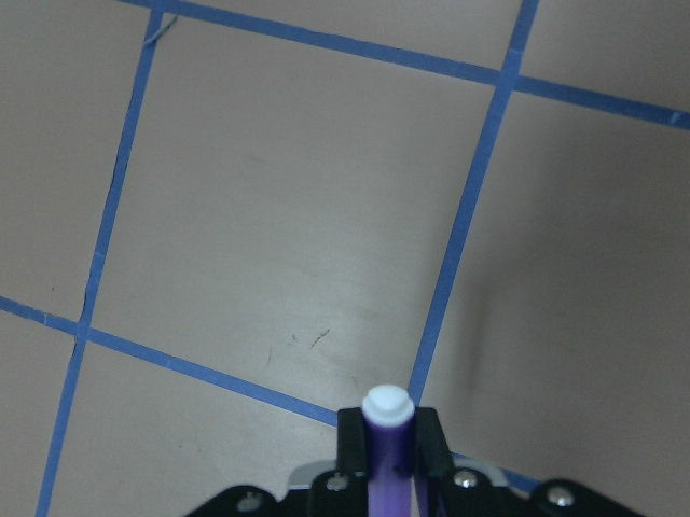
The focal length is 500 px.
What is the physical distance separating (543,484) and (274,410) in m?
0.261

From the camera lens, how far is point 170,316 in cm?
35.6

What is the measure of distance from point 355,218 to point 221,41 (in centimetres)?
15.3

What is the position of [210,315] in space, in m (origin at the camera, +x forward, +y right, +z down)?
(0.351, -0.096, 0.038)

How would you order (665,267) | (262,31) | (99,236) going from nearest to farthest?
(665,267) < (262,31) < (99,236)

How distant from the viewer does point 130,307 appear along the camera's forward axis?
36.1cm

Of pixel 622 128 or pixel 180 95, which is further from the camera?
pixel 180 95

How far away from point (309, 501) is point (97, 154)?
33.4 centimetres

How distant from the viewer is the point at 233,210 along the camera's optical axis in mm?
345

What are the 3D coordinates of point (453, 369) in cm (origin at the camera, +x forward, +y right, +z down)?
(32.3, 6.8, 7.1)

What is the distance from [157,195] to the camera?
1.162 feet

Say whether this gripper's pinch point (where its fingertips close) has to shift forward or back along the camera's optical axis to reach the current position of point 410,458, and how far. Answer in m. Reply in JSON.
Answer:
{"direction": "back", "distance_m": 0.035}

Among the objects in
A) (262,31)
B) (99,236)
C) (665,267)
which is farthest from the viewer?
(99,236)

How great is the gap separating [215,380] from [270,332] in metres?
0.054

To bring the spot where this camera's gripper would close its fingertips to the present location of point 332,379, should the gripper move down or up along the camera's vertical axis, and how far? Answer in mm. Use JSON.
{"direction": "down", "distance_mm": 23}

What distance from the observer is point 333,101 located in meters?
0.330

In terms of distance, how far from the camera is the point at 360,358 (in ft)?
1.094

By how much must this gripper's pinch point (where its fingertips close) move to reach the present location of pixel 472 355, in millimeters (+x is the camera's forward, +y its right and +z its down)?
(160, 68, 4)

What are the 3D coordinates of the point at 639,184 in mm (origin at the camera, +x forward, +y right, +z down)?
(300, 175, -46)

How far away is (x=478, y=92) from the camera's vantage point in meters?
0.314

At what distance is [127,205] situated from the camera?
14.11 inches

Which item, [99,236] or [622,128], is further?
[99,236]

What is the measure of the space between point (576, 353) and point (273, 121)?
0.809 ft

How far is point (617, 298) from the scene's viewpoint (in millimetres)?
305

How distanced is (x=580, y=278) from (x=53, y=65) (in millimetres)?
395

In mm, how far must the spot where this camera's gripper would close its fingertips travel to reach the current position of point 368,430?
21

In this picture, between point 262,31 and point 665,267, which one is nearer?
point 665,267
